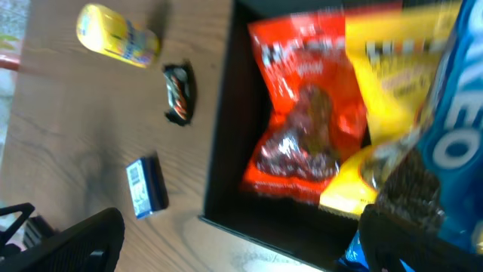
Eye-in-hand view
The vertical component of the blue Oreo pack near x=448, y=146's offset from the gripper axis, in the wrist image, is 22 millimetres up.
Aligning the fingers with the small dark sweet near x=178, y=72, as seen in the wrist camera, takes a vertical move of 14 millimetres up.
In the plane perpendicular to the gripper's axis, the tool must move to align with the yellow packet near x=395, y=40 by 106 millimetres to the right and 61 millimetres up.
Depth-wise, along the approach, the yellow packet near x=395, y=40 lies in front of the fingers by 106 millimetres.
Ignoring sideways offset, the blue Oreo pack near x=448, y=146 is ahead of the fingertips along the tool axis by 25 millimetres.
